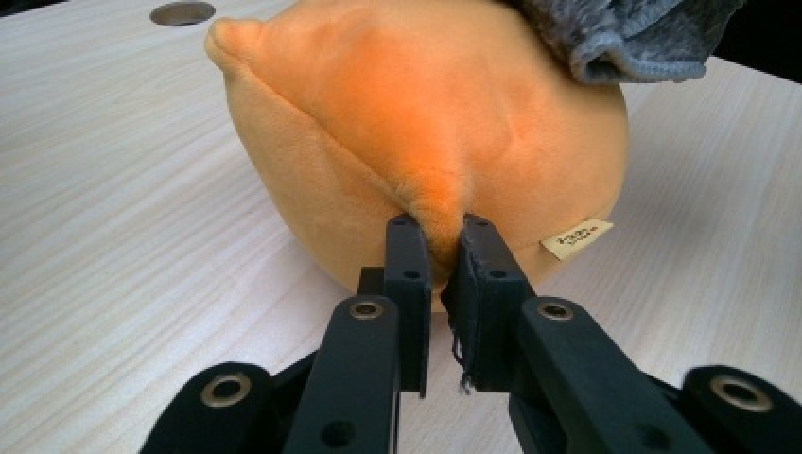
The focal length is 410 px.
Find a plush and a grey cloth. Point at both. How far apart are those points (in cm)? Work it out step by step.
Plush: at (411, 108), depth ≈ 8.9 cm
Grey cloth: at (589, 34), depth ≈ 12.1 cm
Offset across the image ≈ 6.2 cm
Depth offset = 12.1 − 8.9 = 3.2 cm
Distance = √(offset across the image² + depth offset²) = √(6.2² + 3.2²) = 7.0 cm
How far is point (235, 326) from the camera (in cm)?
15.9
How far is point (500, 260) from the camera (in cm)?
8.0
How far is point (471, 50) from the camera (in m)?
0.112
